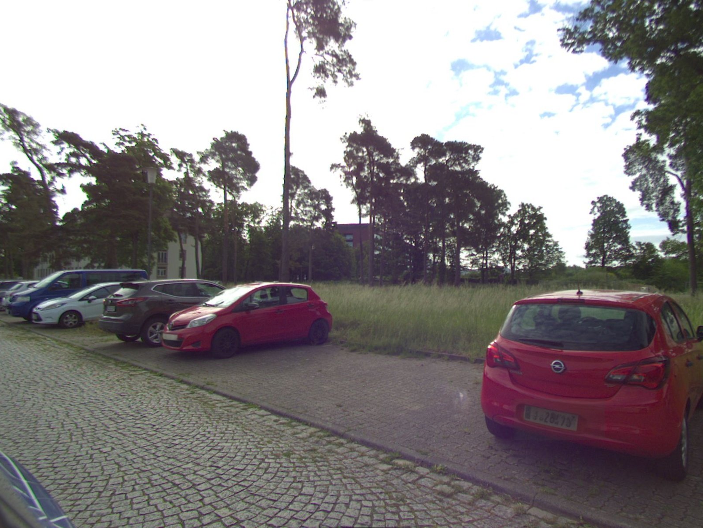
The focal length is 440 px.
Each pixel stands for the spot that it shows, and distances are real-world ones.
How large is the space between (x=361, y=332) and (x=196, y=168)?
222ft

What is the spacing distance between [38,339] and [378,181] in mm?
39309

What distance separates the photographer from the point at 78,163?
38.5m

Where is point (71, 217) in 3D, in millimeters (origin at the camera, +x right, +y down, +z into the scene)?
(-24468, -3950, 39475)

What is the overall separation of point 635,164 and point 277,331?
44535mm

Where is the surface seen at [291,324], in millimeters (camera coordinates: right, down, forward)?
(-1354, 1330, 10041)

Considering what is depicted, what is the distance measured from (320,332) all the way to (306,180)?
7032 cm

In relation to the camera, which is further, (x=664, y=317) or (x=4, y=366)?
(x=4, y=366)

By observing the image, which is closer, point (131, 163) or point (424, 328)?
point (424, 328)

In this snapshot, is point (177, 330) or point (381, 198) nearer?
point (177, 330)

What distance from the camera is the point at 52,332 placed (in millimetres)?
14148

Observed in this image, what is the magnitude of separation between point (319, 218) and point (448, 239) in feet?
78.9

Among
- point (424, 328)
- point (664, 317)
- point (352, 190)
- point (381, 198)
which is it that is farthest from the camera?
point (352, 190)

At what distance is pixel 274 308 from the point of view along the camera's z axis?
9.79m

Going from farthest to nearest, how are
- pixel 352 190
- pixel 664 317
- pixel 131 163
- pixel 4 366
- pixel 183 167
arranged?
pixel 183 167, pixel 352 190, pixel 131 163, pixel 4 366, pixel 664 317

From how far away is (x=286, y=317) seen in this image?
32.5 feet

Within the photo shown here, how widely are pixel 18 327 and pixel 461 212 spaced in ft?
172

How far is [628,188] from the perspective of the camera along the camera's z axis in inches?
1638

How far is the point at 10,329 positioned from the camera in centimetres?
1558

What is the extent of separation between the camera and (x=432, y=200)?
54097mm

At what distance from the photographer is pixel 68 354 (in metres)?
9.96

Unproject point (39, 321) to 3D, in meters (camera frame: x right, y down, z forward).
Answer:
(-10.17, 1.82, 14.82)

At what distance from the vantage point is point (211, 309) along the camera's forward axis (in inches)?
359
